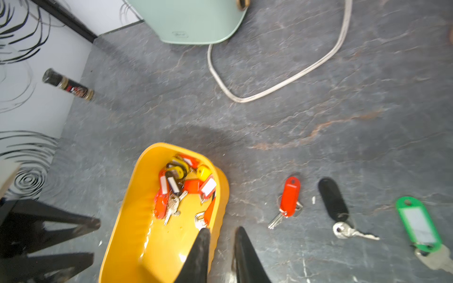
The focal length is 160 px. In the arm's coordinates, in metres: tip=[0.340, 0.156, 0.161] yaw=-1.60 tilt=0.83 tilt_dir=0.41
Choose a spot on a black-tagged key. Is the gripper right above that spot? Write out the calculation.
Black-tagged key: at (329, 191)
Spot straight below the gripper: (267, 206)
Error right in the picture ≈ 0.078 m
Error up in the picture ≈ 0.020 m
Picture right, in the arm's axes = (cos(yaw), sin(yaw)) = (cos(-1.60), sin(-1.60)) = (-0.029, -1.000)
Picture up, in the arm's axes = (-sin(yaw), cos(yaw)) = (1.000, -0.029)
Move = error right · picture right + error up · picture up = 0.078 · (-0.029, -1.000) + 0.020 · (1.000, -0.029) = (0.018, -0.079) m
Goal = tip + move = (0.340, 0.156) + (0.018, -0.079) = (0.358, 0.077) m
Distance to move = √(0.018² + (-0.079)²) = 0.081 m
Lined up (within 0.02 m)? 0.081 ≥ 0.02, so no
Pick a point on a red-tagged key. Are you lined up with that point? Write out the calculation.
Red-tagged key: at (290, 202)
Spot straight below the gripper: (267, 206)
Error right in the picture ≈ 0.032 m
Error up in the picture ≈ 0.006 m
Picture right, in the arm's axes = (cos(yaw), sin(yaw)) = (cos(-1.60), sin(-1.60)) = (-0.029, -1.000)
Picture up, in the arm's axes = (-sin(yaw), cos(yaw)) = (1.000, -0.029)
Move = error right · picture right + error up · picture up = 0.032 · (-0.029, -1.000) + 0.006 · (1.000, -0.029) = (0.005, -0.032) m
Goal = tip + move = (0.340, 0.156) + (0.005, -0.032) = (0.345, 0.124) m
Distance to move = √(0.005² + (-0.032)²) = 0.032 m
Lined up (within 0.02 m)? 0.032 ≥ 0.02, so no
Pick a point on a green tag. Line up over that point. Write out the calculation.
Green tag: at (409, 211)
Spot straight below the gripper: (267, 206)
Error right in the picture ≈ 0.148 m
Error up in the picture ≈ 0.001 m
Picture right, in the arm's axes = (cos(yaw), sin(yaw)) = (cos(-1.60), sin(-1.60)) = (-0.029, -1.000)
Picture up, in the arm's axes = (-sin(yaw), cos(yaw)) = (1.000, -0.029)
Move = error right · picture right + error up · picture up = 0.148 · (-0.029, -1.000) + 0.001 · (1.000, -0.029) = (-0.003, -0.148) m
Goal = tip + move = (0.340, 0.156) + (-0.003, -0.148) = (0.337, 0.008) m
Distance to move = √((-0.003)² + (-0.148)²) = 0.148 m
Lined up before the move (within 0.02 m)? 0.148 ≥ 0.02, so no
